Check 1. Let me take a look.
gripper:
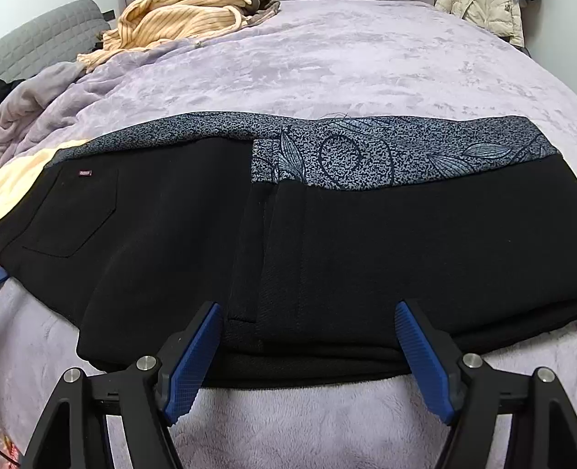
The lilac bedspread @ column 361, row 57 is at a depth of 13.9 inches.
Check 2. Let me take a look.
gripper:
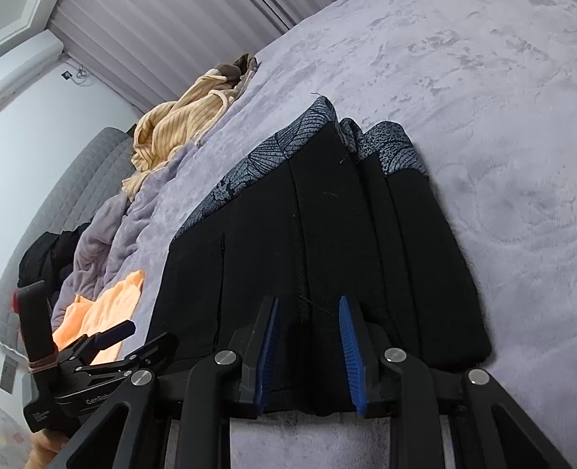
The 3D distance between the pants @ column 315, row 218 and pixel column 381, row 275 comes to 2.0 inches.
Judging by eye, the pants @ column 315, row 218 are 6.1 inches from the camera.
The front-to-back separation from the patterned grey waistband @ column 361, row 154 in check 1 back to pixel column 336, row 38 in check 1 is 10.4 inches.
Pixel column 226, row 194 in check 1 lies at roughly 7.1 inches from the camera.
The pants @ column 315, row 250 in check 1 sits 5.3 inches from the camera.
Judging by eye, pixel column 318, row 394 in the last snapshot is 4.4 inches from the camera.
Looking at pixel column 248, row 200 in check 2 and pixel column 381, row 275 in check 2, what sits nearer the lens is pixel column 381, row 275 in check 2.
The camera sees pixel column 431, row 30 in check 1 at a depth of 20.1 inches.
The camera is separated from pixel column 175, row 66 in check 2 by 66.9 inches.
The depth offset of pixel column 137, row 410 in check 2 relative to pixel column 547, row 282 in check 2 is -1.1 inches.
